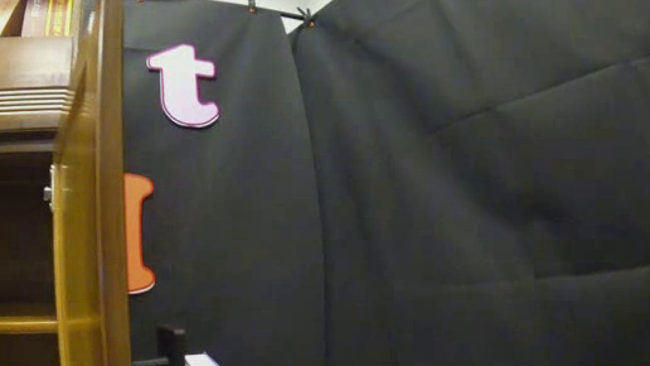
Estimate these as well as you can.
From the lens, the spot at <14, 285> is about 53.6 cm away.
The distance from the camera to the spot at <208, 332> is 88.3 cm.
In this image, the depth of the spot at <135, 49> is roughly 101.0 cm.
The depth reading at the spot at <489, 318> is 73.9 cm.
